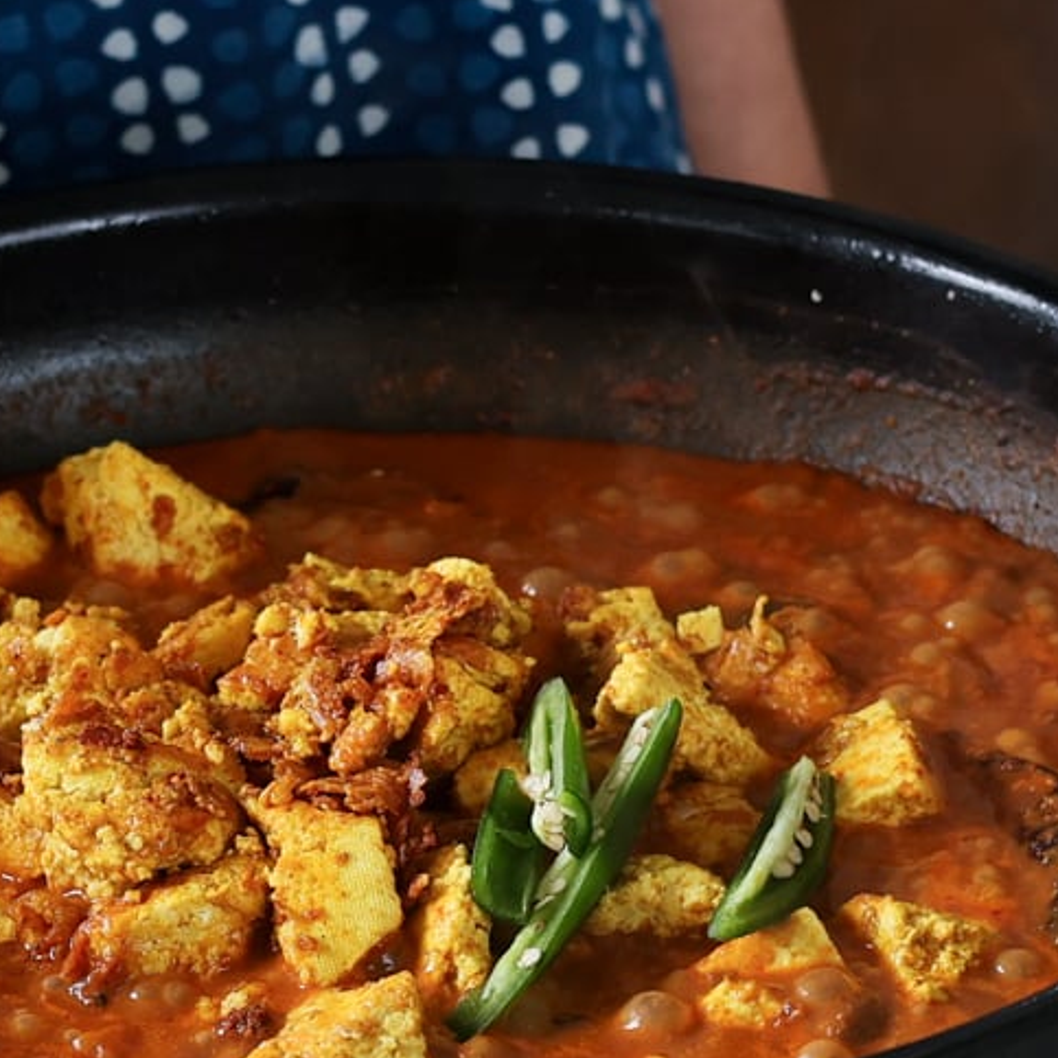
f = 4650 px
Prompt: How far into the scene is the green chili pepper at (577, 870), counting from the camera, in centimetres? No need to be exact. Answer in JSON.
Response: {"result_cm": 71}

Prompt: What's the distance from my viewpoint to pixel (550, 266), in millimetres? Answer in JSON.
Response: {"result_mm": 836}

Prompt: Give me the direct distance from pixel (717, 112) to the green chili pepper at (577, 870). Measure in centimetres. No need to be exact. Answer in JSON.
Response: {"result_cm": 31}

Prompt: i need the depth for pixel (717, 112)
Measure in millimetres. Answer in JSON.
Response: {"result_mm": 977}

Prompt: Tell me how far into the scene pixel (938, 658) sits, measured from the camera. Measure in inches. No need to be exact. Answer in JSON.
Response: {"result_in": 31}

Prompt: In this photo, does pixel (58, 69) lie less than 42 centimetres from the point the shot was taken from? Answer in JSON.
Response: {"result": false}

